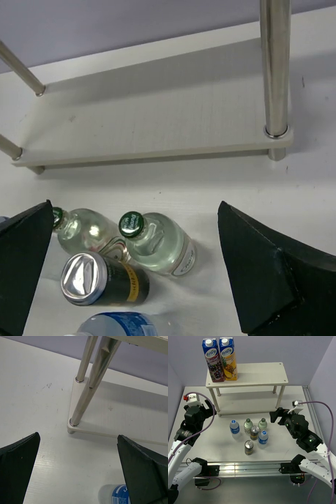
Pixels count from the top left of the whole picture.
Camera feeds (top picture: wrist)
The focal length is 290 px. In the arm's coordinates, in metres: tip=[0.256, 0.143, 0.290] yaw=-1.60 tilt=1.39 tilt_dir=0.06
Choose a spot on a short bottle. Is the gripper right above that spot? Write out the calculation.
Short bottle: pixel (157, 241)
Spot straight below the gripper: (228, 282)
Offset right in the image ≈ -0.046 m
Offset up in the image ≈ 0.026 m
Image right, in the arm's axes = (cos(yaw), sin(yaw)) = (cos(-1.60), sin(-1.60)) = (-0.029, -1.000)
Image up, in the arm's axes = (-sin(yaw), cos(yaw)) = (1.000, -0.029)
Move = offset right × image right + offset up × image up = -0.046 × (-0.029, -1.000) + 0.026 × (1.000, -0.029) = (0.027, 0.045) m
Goal = tip + move = (0.256, 0.143) + (0.027, 0.045) = (0.283, 0.188) m
Length of the move = √(0.027² + 0.045²) = 0.052 m
Lined up (within 0.02 m)? 0.052 ≥ 0.02, so no
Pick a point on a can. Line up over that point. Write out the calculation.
Can: pixel (100, 279)
Spot straight below the gripper: (228, 282)
Offset right in the image ≈ -0.105 m
Offset up in the image ≈ -0.010 m
Image right, in the arm's axes = (cos(yaw), sin(yaw)) = (cos(-1.60), sin(-1.60)) = (-0.029, -1.000)
Image up, in the arm's axes = (-sin(yaw), cos(yaw)) = (1.000, -0.029)
Move = offset right × image right + offset up × image up = -0.105 × (-0.029, -1.000) + (-0.010) × (1.000, -0.029) = (-0.007, 0.105) m
Goal = tip + move = (0.256, 0.143) + (-0.007, 0.105) = (0.249, 0.248) m
Length of the move = √((-0.007)² + 0.105²) = 0.105 m
Lined up to begin with (within 0.02 m)? 0.105 ≥ 0.02, so no
